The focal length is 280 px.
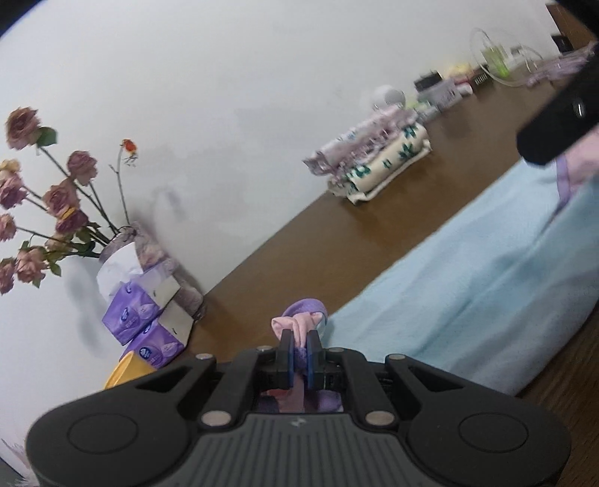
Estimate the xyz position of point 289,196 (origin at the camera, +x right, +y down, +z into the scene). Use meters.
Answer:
(-0.023, -0.171, 0.628)

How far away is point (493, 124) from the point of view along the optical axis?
1.004 feet

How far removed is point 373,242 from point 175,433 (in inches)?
11.00

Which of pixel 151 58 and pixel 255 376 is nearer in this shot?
pixel 255 376

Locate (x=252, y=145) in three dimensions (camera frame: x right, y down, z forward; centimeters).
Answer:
(-10.7, -28.4, 57.8)

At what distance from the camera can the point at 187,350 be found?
0.430 metres

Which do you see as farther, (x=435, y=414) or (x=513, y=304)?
(x=513, y=304)

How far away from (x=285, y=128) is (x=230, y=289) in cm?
37.9

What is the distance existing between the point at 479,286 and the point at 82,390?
110.8 cm

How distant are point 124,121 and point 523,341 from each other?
0.768 metres

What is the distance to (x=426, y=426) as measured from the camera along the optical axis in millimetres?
53

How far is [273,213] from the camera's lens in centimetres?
63.5

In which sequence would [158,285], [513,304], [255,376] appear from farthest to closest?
[158,285], [513,304], [255,376]

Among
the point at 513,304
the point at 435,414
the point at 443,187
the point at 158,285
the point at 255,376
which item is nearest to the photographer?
the point at 435,414

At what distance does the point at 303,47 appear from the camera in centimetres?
51.6

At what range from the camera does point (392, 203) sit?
0.339 meters

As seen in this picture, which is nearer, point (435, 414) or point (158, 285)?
point (435, 414)

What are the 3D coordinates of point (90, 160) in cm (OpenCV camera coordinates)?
(-39.3, -20.7, 38.3)

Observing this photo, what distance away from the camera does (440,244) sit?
0.194 metres

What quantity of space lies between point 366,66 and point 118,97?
624 millimetres

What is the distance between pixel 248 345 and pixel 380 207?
0.803 feet

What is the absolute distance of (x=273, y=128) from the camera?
1.884ft

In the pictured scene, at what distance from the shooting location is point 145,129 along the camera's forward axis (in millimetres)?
516
